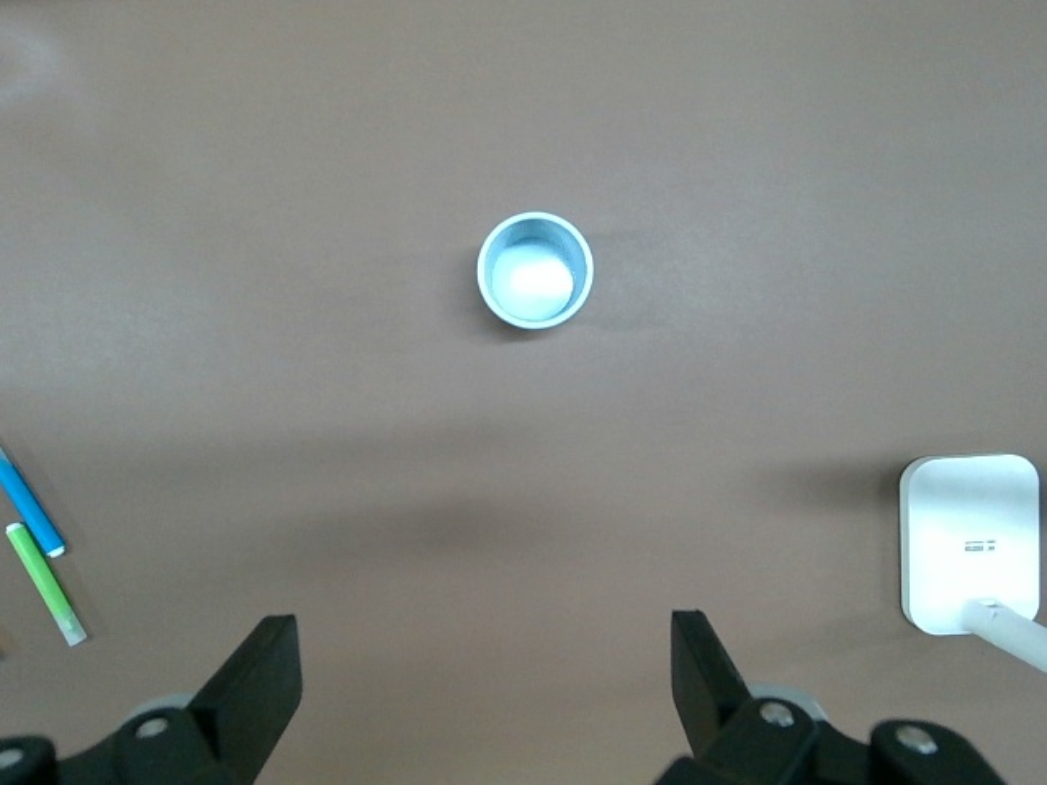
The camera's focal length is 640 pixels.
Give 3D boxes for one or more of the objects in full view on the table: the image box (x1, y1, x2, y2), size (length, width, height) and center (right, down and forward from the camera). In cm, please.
light blue cup: [478, 213, 594, 330], [9.1, 8.9, 7.5], [0.9, -10.0, 54.3] cm

